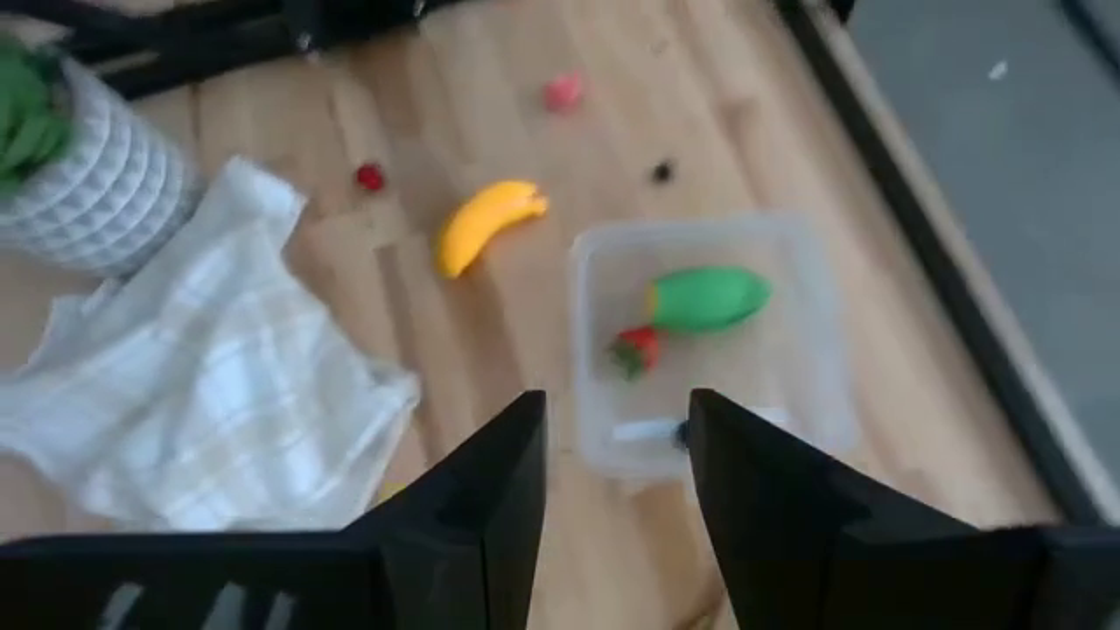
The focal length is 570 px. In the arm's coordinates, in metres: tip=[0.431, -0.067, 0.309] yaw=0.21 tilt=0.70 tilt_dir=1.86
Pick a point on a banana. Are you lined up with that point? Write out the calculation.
Banana: pixel (485, 223)
Where the gripper would land if lowered straight down: (612, 487)
Offset right in the image ≈ -0.096 m
Offset up in the image ≈ 0.194 m
Image right, in the arm's axes = (cos(yaw), sin(yaw)) = (cos(0.21), sin(0.21)) = (0.978, 0.208)
Image up, in the arm's axes = (-sin(yaw), cos(yaw)) = (-0.208, 0.978)
Move = offset right · image right + offset up · image up = -0.096 · (0.978, 0.208) + 0.194 · (-0.208, 0.978) = (-0.134, 0.170) m
Target = tip + move = (0.431, -0.067) + (-0.134, 0.170) = (0.297, 0.103) m
Length of the move = √((-0.134)² + 0.170²) = 0.216 m
Lined up (within 0.02 m)? 0.216 ≥ 0.02, so no
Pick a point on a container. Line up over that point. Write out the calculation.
Container: pixel (797, 324)
Where the gripper would land if lowered straight down: (612, 487)
Offset right in the image ≈ 0.142 m
Offset up in the image ≈ 0.119 m
Image right, in the arm's axes = (cos(yaw), sin(yaw)) = (cos(0.21), sin(0.21)) = (0.978, 0.208)
Image up, in the arm's axes = (-sin(yaw), cos(yaw)) = (-0.208, 0.978)
Move = offset right · image right + offset up · image up = 0.142 · (0.978, 0.208) + 0.119 · (-0.208, 0.978) = (0.114, 0.146) m
Target = tip + move = (0.431, -0.067) + (0.114, 0.146) = (0.545, 0.079) m
Length of the move = √(0.114² + 0.146²) = 0.185 m
Lined up already (within 0.02 m)? 0.185 ≥ 0.02, so no
